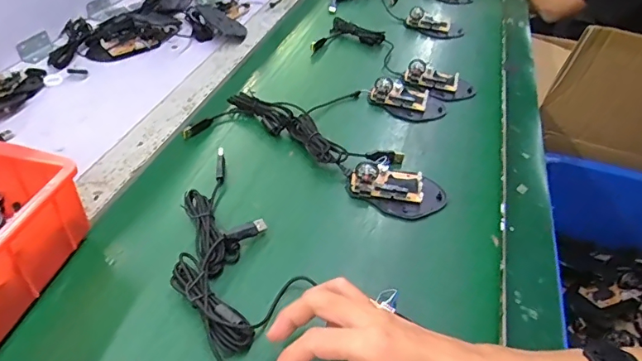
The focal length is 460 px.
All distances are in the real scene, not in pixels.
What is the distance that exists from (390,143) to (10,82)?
19.25 inches

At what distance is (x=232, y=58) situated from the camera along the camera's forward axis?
0.728 m

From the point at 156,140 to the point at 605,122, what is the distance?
627 mm

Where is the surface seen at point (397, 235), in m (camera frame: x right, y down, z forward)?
(0.080, 0.057, 0.480)

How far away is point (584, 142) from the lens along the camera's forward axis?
2.320ft

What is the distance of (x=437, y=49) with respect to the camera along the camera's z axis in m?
0.806

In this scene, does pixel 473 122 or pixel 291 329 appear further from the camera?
pixel 473 122

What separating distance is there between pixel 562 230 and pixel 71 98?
76.4cm

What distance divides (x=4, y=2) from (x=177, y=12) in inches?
10.08

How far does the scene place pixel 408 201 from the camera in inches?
19.89

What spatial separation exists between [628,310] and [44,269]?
0.734m

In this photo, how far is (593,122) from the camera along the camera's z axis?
2.229 ft

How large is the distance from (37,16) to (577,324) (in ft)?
3.038

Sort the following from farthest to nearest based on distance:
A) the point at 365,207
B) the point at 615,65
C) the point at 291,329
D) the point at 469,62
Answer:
the point at 469,62
the point at 615,65
the point at 365,207
the point at 291,329

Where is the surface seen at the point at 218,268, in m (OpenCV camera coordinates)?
(-0.093, 0.080, 0.421)

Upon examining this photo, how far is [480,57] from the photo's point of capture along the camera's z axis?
78.1 cm

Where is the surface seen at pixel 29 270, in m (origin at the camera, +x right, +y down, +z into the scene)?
(-0.237, 0.073, 0.375)

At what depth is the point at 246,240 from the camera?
0.447m

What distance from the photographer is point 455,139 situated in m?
0.606

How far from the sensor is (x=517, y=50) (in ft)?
2.664

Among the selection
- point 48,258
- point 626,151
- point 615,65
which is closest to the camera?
point 48,258

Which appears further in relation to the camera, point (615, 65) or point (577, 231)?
point (577, 231)

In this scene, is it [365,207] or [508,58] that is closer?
[365,207]
